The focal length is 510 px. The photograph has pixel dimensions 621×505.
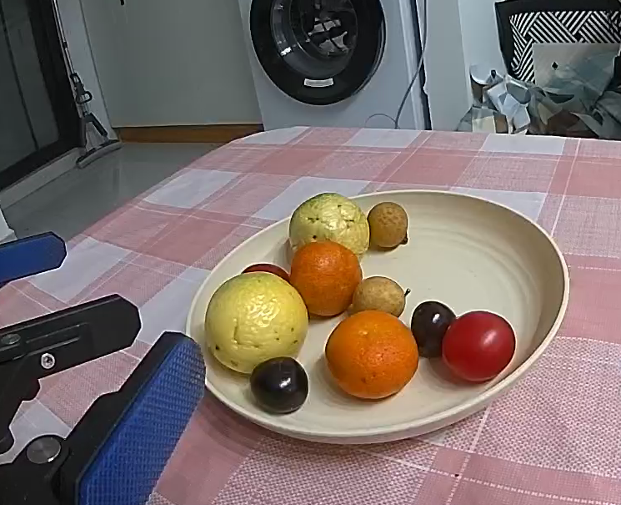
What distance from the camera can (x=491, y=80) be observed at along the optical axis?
1384 millimetres

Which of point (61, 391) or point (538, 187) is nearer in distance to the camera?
point (61, 391)

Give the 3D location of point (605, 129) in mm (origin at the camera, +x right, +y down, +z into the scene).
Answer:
(874, -360, 1313)

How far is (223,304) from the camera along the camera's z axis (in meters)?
0.237

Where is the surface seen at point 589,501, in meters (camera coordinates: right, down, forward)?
(0.095, 0.094, 0.150)

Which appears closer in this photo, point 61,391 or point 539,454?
point 539,454

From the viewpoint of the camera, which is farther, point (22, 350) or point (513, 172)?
point (513, 172)

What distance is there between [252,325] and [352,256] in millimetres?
71

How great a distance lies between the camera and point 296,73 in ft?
5.082

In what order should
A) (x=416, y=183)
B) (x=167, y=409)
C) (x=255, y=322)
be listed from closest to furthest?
1. (x=167, y=409)
2. (x=255, y=322)
3. (x=416, y=183)

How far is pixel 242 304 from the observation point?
0.764ft

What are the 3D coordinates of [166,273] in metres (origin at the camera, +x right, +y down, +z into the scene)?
(-0.108, 0.017, 0.372)

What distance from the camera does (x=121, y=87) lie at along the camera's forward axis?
2.292m

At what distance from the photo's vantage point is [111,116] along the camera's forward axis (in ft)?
8.054

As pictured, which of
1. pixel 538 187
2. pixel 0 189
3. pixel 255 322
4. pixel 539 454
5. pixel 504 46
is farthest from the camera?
pixel 0 189

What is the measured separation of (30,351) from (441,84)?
4.680 feet

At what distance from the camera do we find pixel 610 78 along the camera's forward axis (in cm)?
141.2

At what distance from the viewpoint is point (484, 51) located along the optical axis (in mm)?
1448

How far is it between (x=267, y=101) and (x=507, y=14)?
2.929 ft

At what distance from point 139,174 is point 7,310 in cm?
180.3

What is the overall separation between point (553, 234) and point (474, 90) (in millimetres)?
1219

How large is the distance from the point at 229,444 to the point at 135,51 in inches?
88.86

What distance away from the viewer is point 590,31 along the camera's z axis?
1.440 metres
